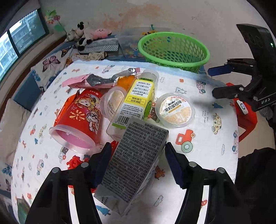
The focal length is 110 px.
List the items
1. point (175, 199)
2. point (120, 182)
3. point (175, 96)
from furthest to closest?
point (175, 96) → point (175, 199) → point (120, 182)

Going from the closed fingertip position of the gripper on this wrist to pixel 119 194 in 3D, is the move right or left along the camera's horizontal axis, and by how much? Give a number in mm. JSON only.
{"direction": "left", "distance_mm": 17}

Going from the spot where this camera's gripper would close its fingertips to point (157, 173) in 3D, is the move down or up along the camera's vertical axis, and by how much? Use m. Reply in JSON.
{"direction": "down", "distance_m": 0.055}

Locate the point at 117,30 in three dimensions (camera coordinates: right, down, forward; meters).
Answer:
(-0.216, -0.938, 0.856)

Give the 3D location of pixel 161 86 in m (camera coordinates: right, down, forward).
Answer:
(0.057, -0.075, 0.242)

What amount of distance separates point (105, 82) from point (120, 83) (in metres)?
0.03

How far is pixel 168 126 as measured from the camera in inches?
6.44

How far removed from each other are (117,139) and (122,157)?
0.172 feet

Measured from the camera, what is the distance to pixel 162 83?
0.810ft

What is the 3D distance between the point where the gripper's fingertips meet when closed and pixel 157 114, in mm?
65

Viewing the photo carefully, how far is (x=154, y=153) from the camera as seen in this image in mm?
88

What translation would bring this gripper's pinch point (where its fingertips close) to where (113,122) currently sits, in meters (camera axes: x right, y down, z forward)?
(-0.035, -0.028, 0.018)

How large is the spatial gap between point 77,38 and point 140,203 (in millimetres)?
1480

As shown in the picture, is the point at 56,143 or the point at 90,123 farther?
the point at 56,143

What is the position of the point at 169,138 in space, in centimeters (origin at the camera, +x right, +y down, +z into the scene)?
(5.5, 3.8, 17.8)

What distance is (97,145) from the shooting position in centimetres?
18.7

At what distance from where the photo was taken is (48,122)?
0.24 metres

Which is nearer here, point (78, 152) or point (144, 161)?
point (144, 161)

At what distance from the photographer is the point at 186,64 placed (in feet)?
0.80

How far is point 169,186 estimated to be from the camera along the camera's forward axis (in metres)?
0.14

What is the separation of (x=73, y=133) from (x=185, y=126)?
186mm

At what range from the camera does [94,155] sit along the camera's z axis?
8.6cm

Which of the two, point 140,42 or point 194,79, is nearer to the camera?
point 194,79

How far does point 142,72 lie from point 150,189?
27.5 cm

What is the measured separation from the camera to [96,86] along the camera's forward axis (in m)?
0.17

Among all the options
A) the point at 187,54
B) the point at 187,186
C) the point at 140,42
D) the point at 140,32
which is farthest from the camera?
the point at 140,32

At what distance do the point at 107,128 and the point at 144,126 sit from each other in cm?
6.9
